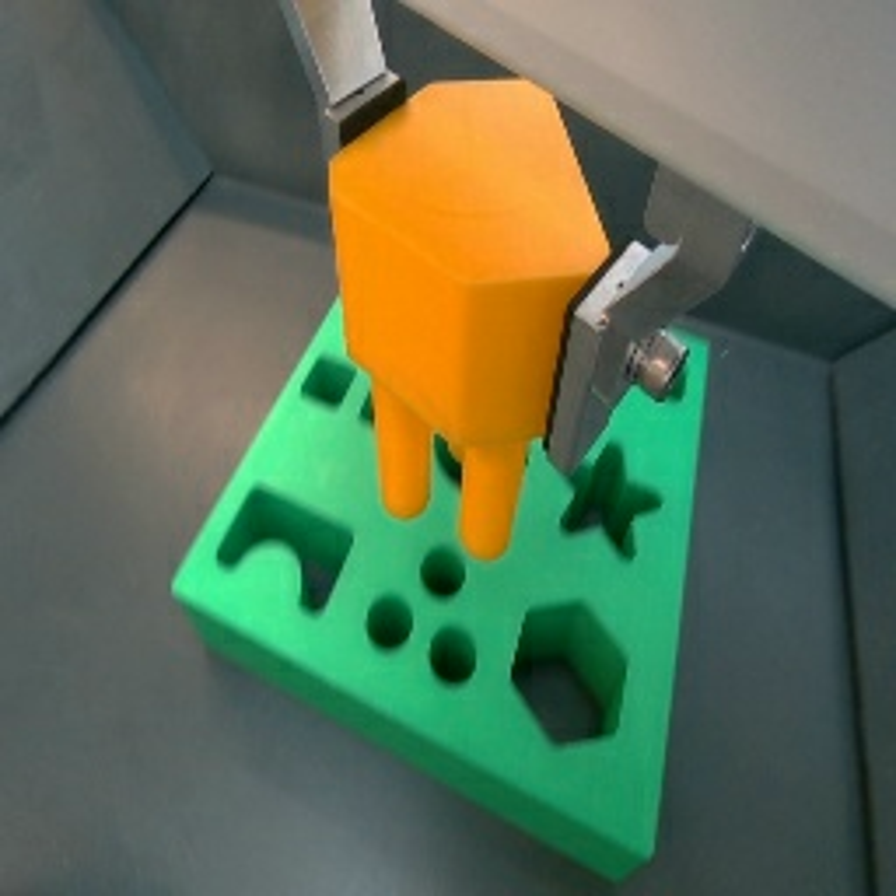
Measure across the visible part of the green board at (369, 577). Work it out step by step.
Actual size ≈ 24.0 cm
Edge pixels: (185, 558), (679, 611)
Size in pixels = √((679 - 185)² + (611 - 558)²) = 497 px
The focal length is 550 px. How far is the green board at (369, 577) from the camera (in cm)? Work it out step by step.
Distance from the camera = focal length · actual size / size in pixels = 550 · 24.0 / 497 = 26.6 cm
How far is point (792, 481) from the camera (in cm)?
35.3
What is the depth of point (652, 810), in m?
0.217
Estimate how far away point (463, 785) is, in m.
0.252
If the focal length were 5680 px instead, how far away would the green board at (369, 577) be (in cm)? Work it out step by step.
Distance from the camera = focal length · actual size / size in pixels = 5680 · 24.0 / 497 = 274.3 cm
